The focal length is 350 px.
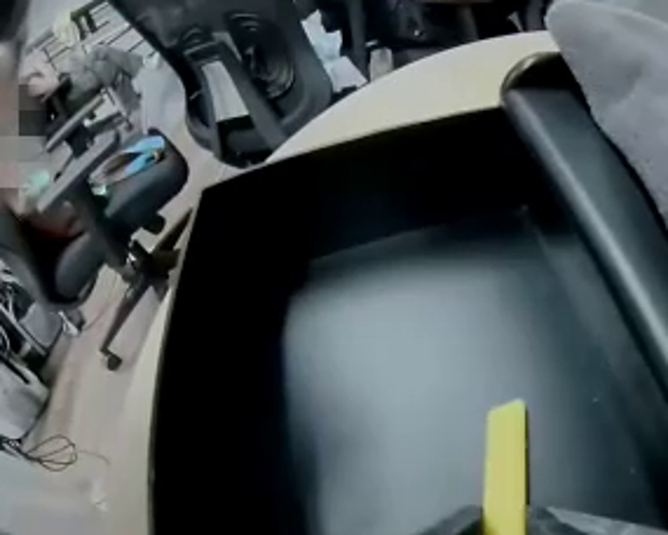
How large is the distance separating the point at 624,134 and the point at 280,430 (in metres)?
0.154

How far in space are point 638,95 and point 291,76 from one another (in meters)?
0.980

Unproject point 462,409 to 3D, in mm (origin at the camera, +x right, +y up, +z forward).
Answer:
(42, -49, 110)

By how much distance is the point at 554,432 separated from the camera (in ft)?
0.296

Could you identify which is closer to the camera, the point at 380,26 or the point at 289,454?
the point at 289,454

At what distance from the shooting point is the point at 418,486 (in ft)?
0.334

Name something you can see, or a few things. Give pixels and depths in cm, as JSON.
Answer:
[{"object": "thin yellow utility knife", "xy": [505, 533], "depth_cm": 7.7}, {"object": "box floor", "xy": [371, 376], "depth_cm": 13.3}]

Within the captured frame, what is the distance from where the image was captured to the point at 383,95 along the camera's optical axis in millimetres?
286

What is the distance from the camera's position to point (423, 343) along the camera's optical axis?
0.433 feet

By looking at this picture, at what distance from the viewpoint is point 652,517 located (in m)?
0.058

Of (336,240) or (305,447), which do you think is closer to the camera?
(305,447)

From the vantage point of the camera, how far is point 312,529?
11.0cm

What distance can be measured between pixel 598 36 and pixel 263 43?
3.213 ft

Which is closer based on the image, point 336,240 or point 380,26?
point 336,240

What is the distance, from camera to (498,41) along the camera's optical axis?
328 mm

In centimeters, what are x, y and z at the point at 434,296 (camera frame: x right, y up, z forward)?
(4.0, -1.1, 14.2)

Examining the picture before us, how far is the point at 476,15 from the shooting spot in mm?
944

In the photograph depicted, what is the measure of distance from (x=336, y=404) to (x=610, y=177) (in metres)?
0.121
